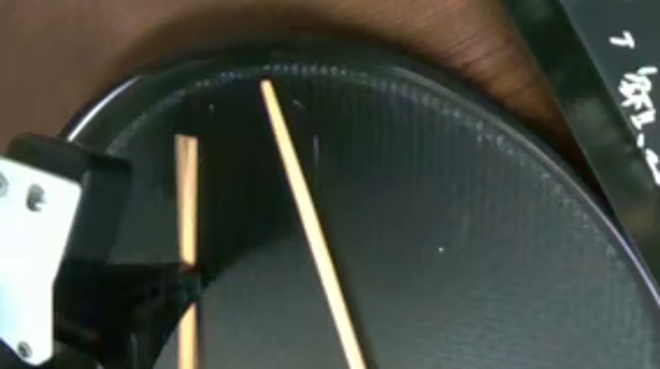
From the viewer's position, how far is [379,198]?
33.3cm

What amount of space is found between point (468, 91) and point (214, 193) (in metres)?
0.141

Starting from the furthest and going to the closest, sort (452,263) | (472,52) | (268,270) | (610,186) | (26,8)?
(26,8), (268,270), (452,263), (472,52), (610,186)

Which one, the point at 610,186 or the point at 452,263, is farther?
the point at 452,263

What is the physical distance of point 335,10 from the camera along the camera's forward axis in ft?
1.052

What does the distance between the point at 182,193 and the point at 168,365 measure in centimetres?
10.1

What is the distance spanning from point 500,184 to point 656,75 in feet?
0.249

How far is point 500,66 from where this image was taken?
0.293m

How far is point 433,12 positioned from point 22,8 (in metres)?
0.224

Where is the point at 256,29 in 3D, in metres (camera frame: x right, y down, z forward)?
(-0.031, -0.070, 0.341)

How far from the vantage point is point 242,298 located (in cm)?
38.6

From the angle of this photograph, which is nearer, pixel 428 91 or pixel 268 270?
pixel 428 91

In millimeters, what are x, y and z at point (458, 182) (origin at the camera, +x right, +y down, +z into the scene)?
(55, -1, 313)

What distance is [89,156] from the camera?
0.283 metres

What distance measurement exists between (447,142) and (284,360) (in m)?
0.146

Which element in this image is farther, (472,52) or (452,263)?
(452,263)

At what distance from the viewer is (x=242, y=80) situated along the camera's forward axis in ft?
1.143

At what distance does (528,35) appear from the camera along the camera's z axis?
0.275 m

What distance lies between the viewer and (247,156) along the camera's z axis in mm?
360

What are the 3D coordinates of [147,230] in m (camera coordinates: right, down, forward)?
(-0.091, 0.023, 0.402)

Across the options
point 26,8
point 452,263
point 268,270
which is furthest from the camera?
point 26,8

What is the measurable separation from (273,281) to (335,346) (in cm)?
4.3

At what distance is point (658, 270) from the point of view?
27.4cm
